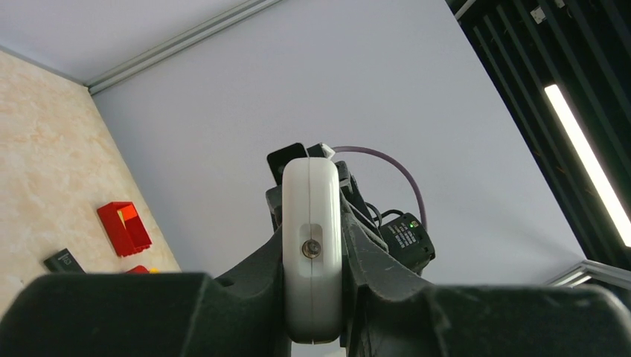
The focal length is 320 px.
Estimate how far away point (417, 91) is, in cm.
85.7
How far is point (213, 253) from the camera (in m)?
0.829
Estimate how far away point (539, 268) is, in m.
0.855
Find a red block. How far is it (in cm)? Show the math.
Location: (130, 239)
Edge pixels: (112, 202), (136, 253)
Apparent size = √((136 − 112)² + (253 − 202)²) = 56 px
True size ≈ 10.5 cm
Depth = focal length × true size ÷ apparent size = 320 × 10.5 ÷ 56 = 60.0 cm
